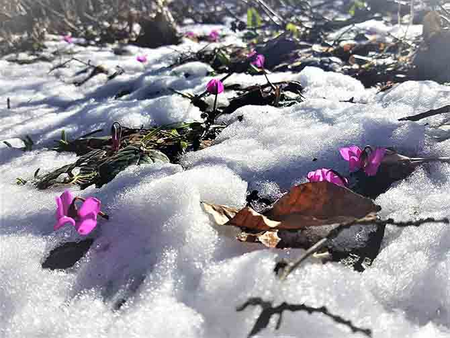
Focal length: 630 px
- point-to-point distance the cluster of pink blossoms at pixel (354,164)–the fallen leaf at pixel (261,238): 3.3 in
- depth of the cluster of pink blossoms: 14.6 in
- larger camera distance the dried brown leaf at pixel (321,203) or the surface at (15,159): the surface at (15,159)
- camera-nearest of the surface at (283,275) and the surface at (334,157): the surface at (283,275)
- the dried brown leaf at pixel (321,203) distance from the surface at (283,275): 2.3 in
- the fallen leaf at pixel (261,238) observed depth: 12.8 in
